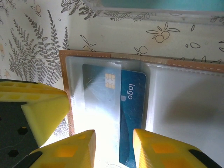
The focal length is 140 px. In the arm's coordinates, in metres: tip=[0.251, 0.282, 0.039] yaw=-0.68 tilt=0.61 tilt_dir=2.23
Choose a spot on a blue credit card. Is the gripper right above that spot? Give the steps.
Blue credit card: pixel (132, 116)
Where the gripper would land: (125, 124)
Error right in the image ~ 0.005 m
Error up in the image ~ 0.009 m
Image right, in the arm's axes = (cos(yaw), sin(yaw)) = (cos(-0.68), sin(-0.68)) = (0.778, -0.629)
Image up, in the arm's axes = (-sin(yaw), cos(yaw)) = (0.629, 0.778)
Move = error right * image right + error up * image up = 0.005 * (0.778, -0.629) + 0.009 * (0.629, 0.778) = (0.010, 0.004) m
Goal = tip + move = (0.251, 0.282) + (0.010, 0.004) = (0.261, 0.286) m
Length of the move = sqrt(0.010**2 + 0.004**2) = 0.011 m
Lined up (within 0.02 m)? 0.011 < 0.02, so yes
